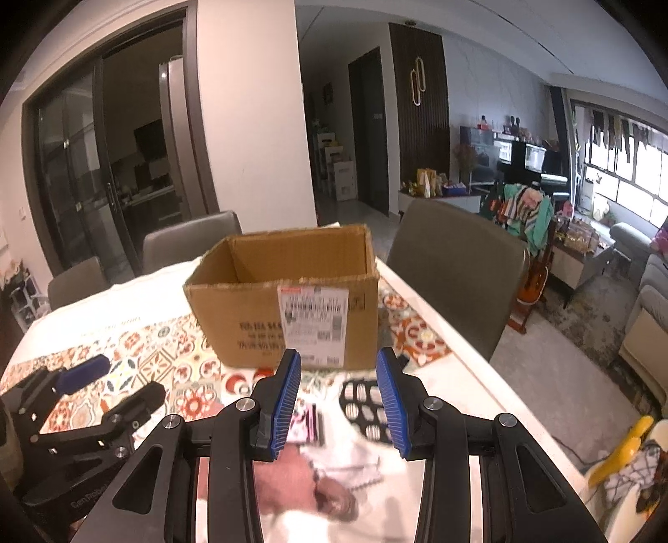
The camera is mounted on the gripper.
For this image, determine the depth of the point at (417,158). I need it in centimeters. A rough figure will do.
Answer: 237 cm
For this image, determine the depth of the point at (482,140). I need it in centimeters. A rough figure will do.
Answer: 234 cm
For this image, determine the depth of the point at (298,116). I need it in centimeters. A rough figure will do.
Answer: 124 cm
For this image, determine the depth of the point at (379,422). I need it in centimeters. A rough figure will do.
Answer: 23 cm
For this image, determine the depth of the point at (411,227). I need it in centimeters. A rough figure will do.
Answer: 60 cm
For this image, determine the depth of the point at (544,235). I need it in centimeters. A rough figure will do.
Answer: 92 cm
